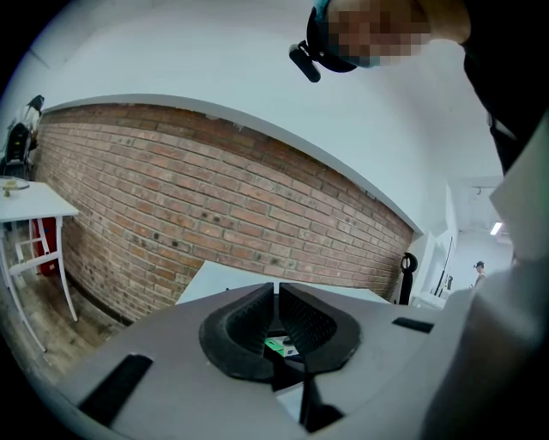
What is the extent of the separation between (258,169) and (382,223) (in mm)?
1021

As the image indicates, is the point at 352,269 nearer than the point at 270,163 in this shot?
No

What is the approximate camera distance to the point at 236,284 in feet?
1.586

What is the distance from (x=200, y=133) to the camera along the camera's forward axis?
51.1 cm

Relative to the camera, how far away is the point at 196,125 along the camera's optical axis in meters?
0.500

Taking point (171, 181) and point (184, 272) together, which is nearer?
point (171, 181)

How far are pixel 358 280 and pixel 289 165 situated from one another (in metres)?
0.972

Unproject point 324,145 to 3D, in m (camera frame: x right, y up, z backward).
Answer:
(0.229, 0.343, -0.533)

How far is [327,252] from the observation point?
742mm

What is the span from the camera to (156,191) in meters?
0.481

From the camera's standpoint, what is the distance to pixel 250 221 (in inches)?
24.09

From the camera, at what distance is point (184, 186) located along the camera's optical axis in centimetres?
51.9

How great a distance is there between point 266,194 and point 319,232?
0.368 meters

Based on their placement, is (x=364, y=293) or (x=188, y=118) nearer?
(x=188, y=118)

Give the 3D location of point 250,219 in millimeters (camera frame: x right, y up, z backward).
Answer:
(-117, 0, -611)

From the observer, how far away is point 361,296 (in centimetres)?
71.7

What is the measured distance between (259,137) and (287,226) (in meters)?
0.475

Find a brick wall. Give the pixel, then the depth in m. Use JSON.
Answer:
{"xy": [215, 207], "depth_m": 0.564}
